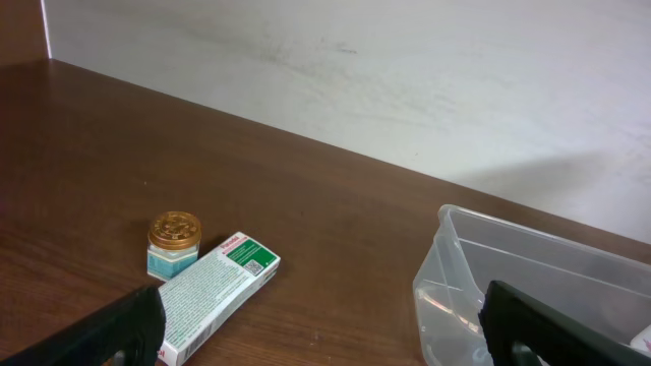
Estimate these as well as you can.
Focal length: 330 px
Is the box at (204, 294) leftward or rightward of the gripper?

left

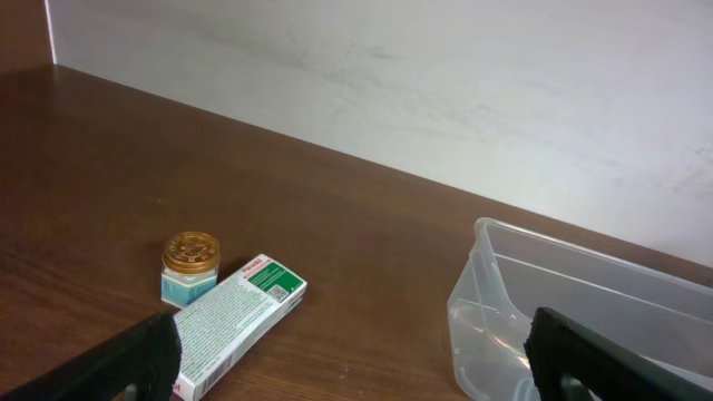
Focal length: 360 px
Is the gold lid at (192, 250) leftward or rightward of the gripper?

left

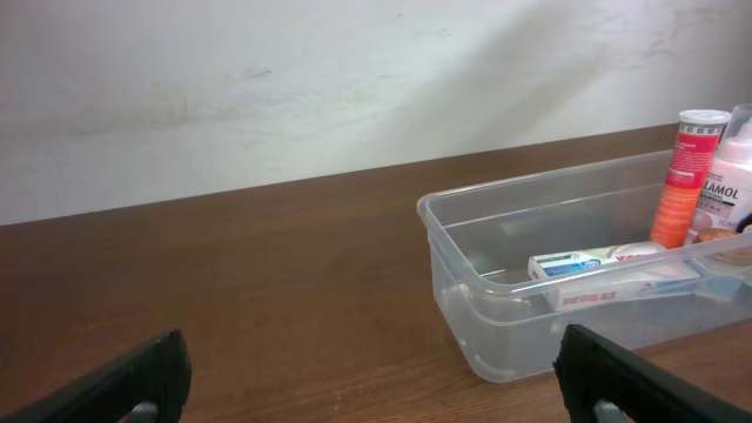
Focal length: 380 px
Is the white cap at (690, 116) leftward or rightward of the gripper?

right

